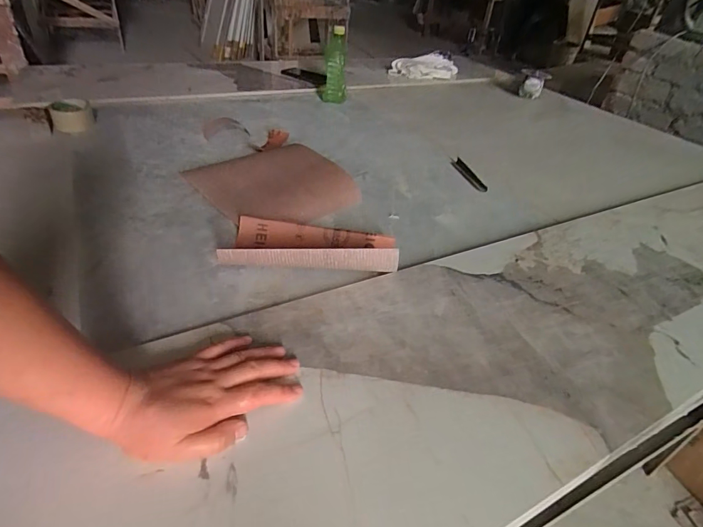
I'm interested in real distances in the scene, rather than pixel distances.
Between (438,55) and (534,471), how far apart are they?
1482 mm

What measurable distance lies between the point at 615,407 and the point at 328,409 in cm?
29.7

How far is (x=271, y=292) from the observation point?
54.6 centimetres

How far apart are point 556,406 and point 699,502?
3.741 ft

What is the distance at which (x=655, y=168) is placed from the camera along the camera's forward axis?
978 mm

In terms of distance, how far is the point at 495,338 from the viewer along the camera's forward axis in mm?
499

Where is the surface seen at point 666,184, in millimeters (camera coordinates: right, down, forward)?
(680, -171, 903)

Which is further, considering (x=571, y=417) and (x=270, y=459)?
(x=571, y=417)

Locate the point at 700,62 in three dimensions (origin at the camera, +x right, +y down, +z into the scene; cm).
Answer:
(106.3, -61.2, 127.8)

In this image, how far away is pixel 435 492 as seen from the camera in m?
0.352

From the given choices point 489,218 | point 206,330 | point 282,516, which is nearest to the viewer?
point 282,516

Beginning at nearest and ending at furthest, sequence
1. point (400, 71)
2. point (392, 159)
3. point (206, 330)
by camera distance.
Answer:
point (206, 330)
point (392, 159)
point (400, 71)

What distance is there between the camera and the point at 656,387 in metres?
0.458

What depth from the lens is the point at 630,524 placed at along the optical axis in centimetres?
109.1

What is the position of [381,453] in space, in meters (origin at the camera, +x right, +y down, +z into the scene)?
(0.027, 0.170, 0.374)

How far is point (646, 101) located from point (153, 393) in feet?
5.583

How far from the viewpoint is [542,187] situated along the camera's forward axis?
0.865m

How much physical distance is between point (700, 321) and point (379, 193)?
1.674ft

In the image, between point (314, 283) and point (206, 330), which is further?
point (314, 283)

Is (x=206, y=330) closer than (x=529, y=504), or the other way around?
(x=529, y=504)

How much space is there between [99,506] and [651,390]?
21.26 inches

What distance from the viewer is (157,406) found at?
1.142 ft

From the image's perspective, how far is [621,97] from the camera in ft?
4.787
